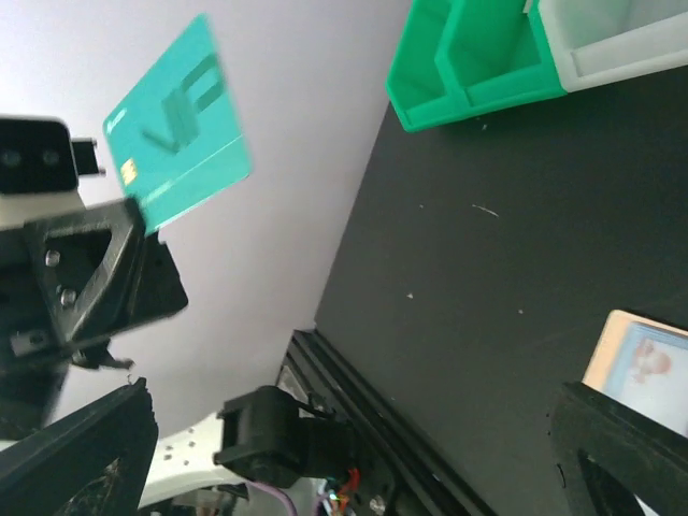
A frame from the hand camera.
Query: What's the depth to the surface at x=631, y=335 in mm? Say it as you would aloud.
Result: Two hundred fifty-one millimetres
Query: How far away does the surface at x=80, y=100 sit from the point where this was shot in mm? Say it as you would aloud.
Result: Five hundred ninety-one millimetres
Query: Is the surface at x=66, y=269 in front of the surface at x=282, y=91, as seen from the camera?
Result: Yep
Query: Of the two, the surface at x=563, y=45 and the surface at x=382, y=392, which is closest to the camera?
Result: The surface at x=563, y=45
